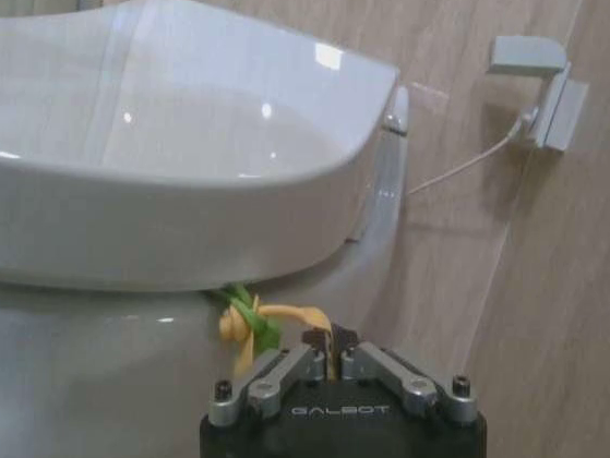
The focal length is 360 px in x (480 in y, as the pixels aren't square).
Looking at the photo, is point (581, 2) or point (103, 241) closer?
point (103, 241)

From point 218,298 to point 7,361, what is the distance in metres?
0.093

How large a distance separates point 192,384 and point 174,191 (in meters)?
0.082

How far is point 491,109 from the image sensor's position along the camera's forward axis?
753 millimetres

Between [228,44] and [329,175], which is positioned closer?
[329,175]

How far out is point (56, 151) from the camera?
0.520ft

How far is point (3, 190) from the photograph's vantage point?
0.143 m

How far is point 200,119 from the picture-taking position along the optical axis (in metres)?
0.254

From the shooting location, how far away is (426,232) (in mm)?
806

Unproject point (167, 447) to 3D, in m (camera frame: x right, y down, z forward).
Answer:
(-0.077, 0.092, 0.200)

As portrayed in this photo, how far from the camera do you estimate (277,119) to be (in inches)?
12.11

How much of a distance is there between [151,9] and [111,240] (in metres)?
0.417

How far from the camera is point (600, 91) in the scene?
0.531 m

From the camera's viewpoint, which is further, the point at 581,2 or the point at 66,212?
the point at 581,2

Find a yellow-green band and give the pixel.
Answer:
(250, 317)

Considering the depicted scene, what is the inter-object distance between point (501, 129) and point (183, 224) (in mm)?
772

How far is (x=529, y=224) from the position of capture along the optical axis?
66.3 cm

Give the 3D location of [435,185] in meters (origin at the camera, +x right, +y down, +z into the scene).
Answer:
(0.298, -0.074, 0.795)
